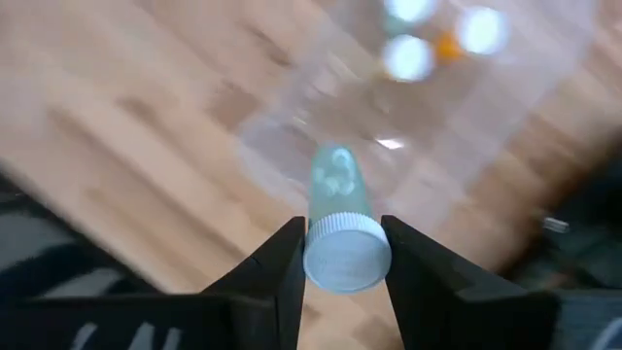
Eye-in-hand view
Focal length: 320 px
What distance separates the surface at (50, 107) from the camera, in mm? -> about 298 millimetres
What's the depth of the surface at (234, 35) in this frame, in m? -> about 0.266 metres
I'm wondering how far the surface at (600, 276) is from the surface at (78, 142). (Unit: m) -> about 0.483 metres
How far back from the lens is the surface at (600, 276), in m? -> about 0.256 metres
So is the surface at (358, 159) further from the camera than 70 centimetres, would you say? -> no
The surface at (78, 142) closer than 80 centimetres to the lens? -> yes
